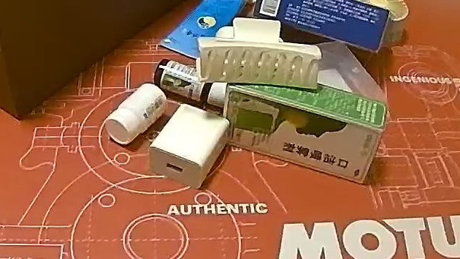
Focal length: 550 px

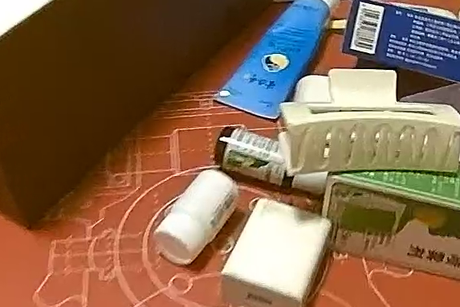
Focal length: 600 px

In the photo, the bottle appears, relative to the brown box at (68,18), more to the right.
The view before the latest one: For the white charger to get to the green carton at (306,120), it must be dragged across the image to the right.
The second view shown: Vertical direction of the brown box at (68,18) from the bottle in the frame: up
